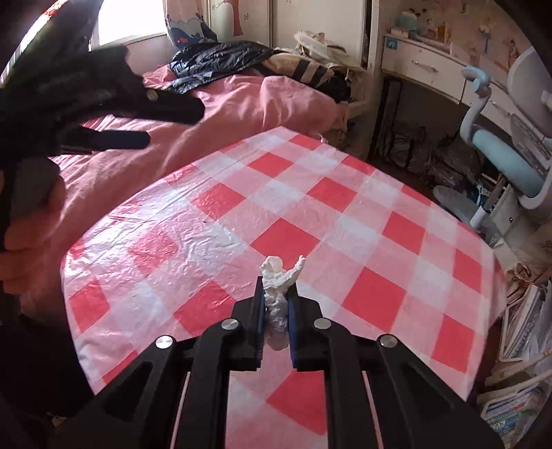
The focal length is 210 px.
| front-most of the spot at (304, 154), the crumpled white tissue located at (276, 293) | The crumpled white tissue located at (276, 293) |
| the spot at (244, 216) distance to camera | 10.0 inches |
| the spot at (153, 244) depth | 8.7 inches |
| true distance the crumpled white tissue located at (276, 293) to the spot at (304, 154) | 11.7 inches |
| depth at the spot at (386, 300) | 7.1 inches |
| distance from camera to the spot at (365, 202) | 10.7 inches |
